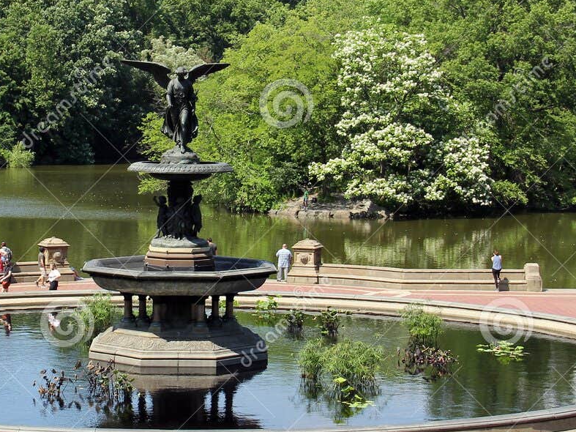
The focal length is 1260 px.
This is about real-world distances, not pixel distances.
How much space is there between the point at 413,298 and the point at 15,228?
30920mm

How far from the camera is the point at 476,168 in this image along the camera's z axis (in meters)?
68.7

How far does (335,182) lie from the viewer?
7178 cm

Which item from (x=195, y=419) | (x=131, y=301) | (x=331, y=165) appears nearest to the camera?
(x=195, y=419)

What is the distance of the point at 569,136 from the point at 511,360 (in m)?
46.8

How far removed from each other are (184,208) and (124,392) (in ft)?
16.0

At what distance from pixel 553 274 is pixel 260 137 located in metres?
26.9

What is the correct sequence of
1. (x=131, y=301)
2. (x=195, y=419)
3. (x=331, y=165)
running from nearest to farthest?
(x=195, y=419) → (x=131, y=301) → (x=331, y=165)

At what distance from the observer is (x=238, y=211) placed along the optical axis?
240ft

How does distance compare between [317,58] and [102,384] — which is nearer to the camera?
[102,384]

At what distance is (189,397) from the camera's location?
933 inches

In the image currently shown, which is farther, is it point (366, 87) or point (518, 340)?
point (366, 87)

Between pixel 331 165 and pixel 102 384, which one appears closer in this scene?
pixel 102 384

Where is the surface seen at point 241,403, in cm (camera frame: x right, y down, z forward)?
(-86, 346, 2333)

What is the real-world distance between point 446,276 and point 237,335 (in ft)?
45.6

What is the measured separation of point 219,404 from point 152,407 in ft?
4.18

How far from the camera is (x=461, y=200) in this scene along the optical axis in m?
70.8

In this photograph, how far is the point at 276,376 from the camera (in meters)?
25.8

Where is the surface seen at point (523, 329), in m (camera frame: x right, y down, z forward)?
(5.83, 2.83, 31.99)

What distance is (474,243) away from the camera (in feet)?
198

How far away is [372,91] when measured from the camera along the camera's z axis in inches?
2726

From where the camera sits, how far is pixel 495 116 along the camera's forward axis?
72.0 meters

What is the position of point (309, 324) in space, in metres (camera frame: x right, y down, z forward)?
(0.56, 2.79, 32.61)
